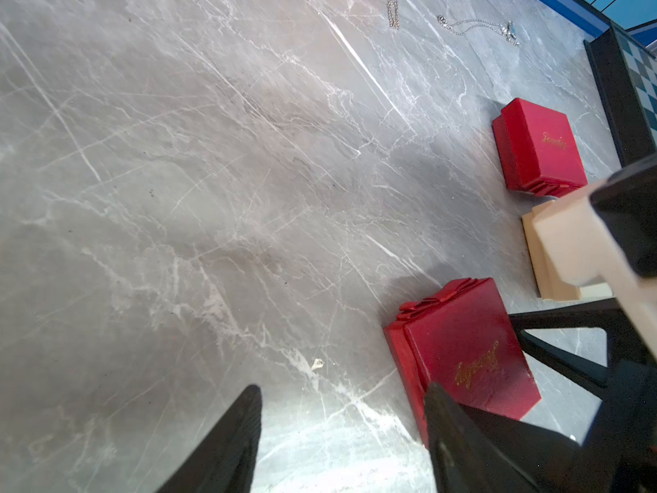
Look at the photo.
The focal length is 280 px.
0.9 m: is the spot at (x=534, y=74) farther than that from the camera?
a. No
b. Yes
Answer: a.
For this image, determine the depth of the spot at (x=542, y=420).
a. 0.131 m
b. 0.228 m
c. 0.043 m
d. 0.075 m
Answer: b.
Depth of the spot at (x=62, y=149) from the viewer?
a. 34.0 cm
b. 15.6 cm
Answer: b.
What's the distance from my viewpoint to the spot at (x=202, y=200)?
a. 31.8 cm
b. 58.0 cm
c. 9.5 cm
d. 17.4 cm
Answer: d.
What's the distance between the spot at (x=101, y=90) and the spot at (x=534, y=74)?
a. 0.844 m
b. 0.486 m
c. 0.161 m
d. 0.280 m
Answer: b.
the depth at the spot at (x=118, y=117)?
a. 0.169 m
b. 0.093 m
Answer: a.
